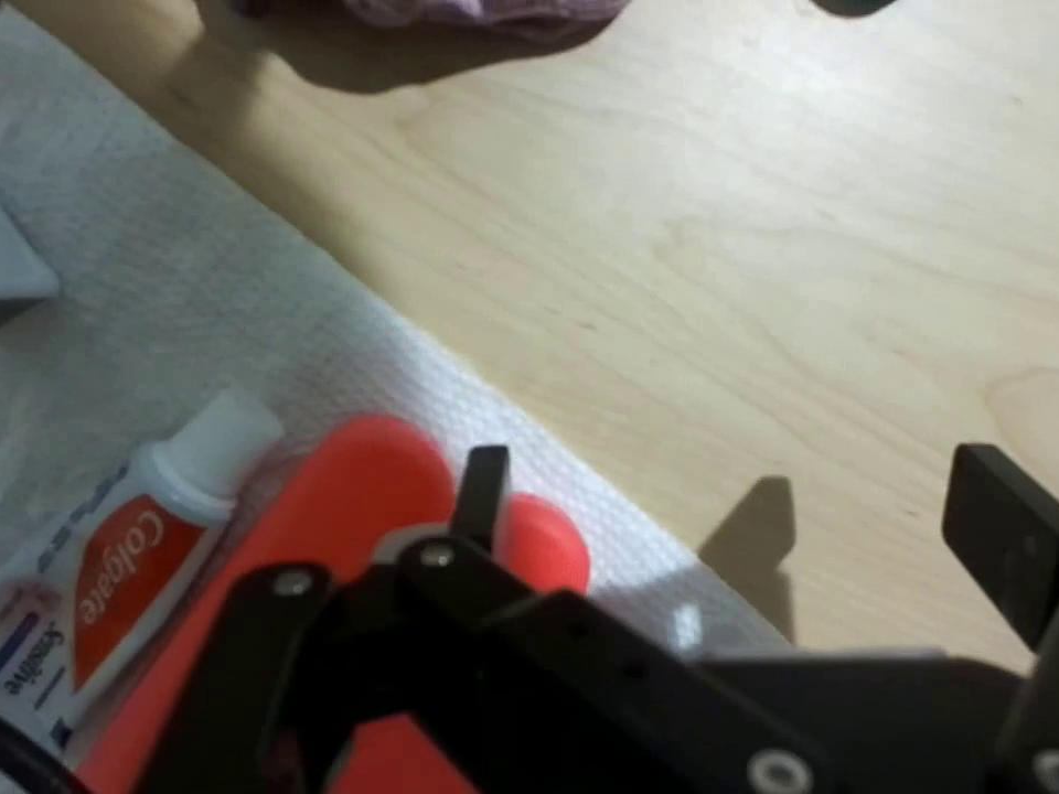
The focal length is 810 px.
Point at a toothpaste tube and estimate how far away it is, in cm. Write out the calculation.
Position in the image: (128, 585)
Edges: (68, 514), (182, 597)
Span in the image = sqrt((182 - 68)^2 + (597 - 514)^2) = 141 px
Real span: about 3.4 cm
Depth = focal length * real span / span in the image = 810 * 3.4 / 141 = 19.5 cm
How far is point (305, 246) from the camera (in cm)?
19.7
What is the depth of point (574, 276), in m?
0.205
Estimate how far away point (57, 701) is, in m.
0.192
